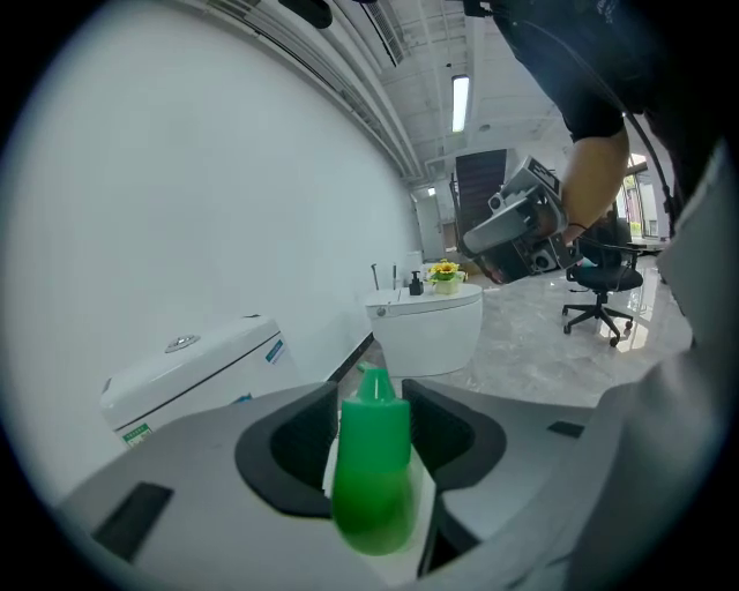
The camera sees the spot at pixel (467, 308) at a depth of 74.4 centimetres.
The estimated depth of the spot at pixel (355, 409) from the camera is 7.2 centimetres.
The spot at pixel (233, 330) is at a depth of 26.7 centimetres.
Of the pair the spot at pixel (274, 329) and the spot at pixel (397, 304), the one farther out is the spot at pixel (397, 304).
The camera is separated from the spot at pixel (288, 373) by 32.1 centimetres.
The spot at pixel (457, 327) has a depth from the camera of 77.7 centimetres.
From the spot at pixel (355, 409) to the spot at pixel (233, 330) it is 31.1 centimetres.
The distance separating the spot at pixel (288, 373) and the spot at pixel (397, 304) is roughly 56.1 centimetres.
